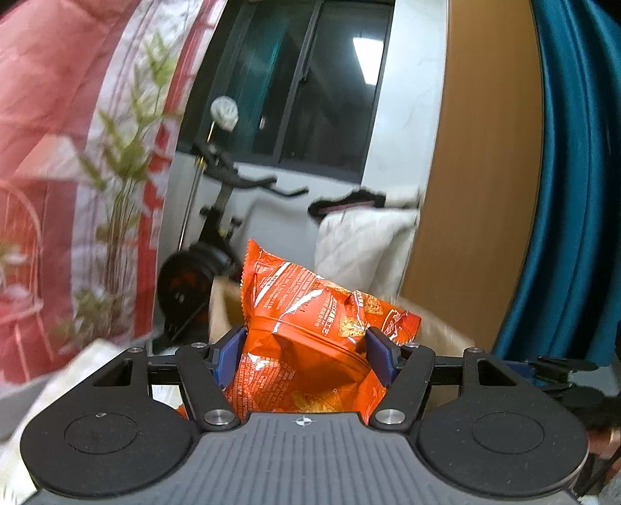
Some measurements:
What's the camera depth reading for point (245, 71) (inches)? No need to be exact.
62 inches
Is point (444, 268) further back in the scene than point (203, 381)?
Yes
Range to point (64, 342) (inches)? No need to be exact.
26 inches
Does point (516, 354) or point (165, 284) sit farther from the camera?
Point (165, 284)
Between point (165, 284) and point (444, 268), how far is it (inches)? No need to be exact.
49 inches
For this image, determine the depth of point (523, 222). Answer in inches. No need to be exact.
23 inches
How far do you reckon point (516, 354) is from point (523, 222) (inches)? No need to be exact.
14 inches
